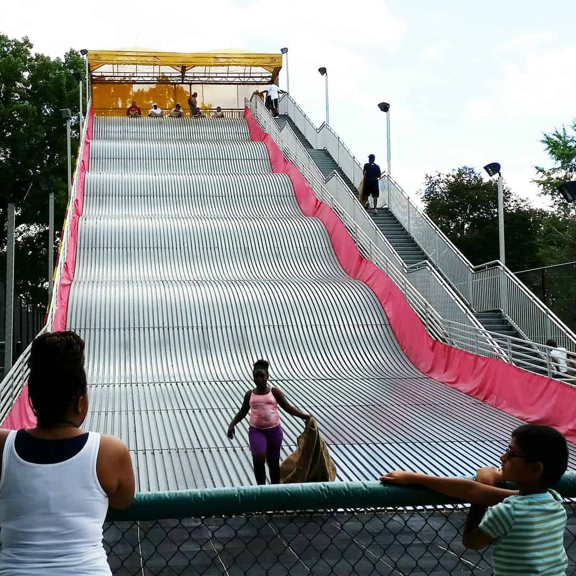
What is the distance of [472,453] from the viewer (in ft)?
34.9

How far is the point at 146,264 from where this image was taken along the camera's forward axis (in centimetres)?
2213

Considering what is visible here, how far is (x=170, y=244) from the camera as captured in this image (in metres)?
23.3

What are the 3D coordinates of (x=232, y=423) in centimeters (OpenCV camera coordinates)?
(-55, 136, 902)

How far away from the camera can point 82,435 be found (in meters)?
2.84

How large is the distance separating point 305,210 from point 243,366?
1031 centimetres

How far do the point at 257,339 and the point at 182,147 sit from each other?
1686 cm

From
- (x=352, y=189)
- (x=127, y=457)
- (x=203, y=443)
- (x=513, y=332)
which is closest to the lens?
(x=127, y=457)

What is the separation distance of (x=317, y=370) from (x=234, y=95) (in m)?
27.8

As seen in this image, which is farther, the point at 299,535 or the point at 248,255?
the point at 248,255

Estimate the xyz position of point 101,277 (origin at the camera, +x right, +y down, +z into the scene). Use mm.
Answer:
(-4378, -244, 21184)

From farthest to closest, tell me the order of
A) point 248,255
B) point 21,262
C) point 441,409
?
point 21,262
point 248,255
point 441,409

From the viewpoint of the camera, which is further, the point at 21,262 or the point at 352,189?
the point at 21,262

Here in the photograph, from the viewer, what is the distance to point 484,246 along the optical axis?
39992 mm

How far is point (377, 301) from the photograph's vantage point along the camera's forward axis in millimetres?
20085

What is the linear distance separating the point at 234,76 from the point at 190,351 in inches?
1084

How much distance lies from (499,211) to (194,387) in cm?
715

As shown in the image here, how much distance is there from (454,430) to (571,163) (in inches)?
1516

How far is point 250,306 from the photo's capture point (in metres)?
19.3

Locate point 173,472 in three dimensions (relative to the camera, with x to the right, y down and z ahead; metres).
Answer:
(-1.27, 2.05, 10.00)

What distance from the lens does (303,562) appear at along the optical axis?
6.77 meters

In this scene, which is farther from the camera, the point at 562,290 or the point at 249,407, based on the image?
the point at 562,290

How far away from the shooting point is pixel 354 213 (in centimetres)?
2357
